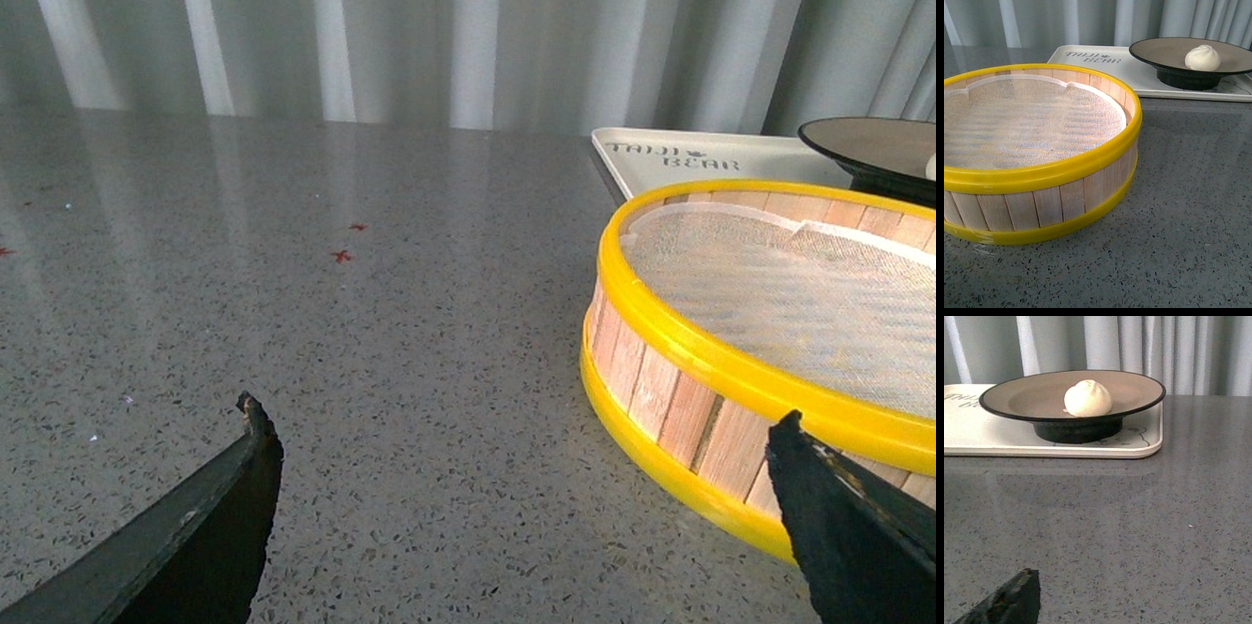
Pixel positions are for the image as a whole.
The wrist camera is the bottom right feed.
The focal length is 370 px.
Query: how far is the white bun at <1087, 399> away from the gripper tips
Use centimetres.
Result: That's about 38.0 centimetres.
